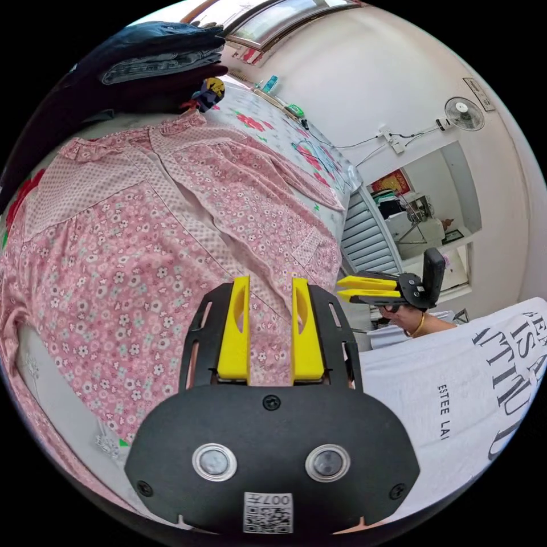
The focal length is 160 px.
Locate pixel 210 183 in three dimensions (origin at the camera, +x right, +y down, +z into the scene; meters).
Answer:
(-0.108, -0.157, 0.228)

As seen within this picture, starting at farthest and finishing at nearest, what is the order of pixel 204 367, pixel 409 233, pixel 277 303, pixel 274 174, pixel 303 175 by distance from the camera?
1. pixel 409 233
2. pixel 303 175
3. pixel 274 174
4. pixel 277 303
5. pixel 204 367

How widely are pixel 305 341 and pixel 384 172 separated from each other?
5.723 feet

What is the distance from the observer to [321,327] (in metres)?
0.08

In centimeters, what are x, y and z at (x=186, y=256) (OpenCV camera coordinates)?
(-10.5, -2.5, 17.2)

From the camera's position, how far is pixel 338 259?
1.396 ft

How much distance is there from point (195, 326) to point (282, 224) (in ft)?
0.89

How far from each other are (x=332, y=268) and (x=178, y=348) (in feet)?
1.16

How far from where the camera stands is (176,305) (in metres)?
0.16

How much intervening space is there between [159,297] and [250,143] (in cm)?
40.3

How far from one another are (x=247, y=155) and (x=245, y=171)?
63 mm

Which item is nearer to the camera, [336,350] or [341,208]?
[336,350]

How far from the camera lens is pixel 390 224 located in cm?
204.2

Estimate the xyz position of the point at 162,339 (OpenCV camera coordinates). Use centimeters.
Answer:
(-11.8, 6.4, 13.5)

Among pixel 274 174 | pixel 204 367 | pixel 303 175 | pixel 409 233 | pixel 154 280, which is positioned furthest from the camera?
pixel 409 233

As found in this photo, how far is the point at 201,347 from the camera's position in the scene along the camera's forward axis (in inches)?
2.68

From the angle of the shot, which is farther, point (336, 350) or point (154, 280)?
point (154, 280)

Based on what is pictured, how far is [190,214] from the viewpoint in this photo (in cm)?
19.2

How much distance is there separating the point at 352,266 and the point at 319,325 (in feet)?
6.45

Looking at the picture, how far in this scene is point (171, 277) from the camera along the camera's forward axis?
157 mm

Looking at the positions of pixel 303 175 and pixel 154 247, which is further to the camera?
pixel 303 175

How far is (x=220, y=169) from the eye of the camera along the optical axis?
242 millimetres

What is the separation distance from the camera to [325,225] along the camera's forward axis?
1.361ft
